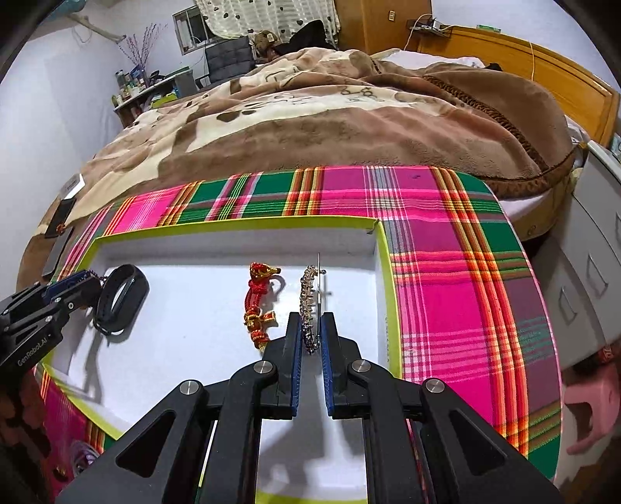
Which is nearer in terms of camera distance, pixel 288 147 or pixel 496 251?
pixel 496 251

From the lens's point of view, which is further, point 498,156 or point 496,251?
point 498,156

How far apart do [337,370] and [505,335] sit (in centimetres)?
12.3

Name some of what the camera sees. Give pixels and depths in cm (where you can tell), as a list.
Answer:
- tray [384,271]: 12.4 cm
- black band [120,298]

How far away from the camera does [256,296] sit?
139 millimetres

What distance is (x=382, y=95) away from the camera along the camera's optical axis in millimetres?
568

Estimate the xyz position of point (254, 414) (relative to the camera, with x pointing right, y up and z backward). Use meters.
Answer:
(-0.015, -0.042, -0.054)

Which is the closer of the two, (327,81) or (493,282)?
(493,282)

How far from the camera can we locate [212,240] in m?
0.165

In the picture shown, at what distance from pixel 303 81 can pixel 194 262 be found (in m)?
0.838

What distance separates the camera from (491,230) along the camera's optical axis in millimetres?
160

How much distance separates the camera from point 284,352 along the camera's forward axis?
0.084 metres

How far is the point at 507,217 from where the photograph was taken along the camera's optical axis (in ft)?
0.548

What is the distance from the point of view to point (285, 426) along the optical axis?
102 millimetres

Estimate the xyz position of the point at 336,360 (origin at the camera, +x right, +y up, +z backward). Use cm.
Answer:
(1.0, -3.5, -7.8)

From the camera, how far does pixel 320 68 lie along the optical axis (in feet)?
2.508

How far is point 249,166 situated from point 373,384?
39.9 centimetres

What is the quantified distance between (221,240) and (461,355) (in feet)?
0.578
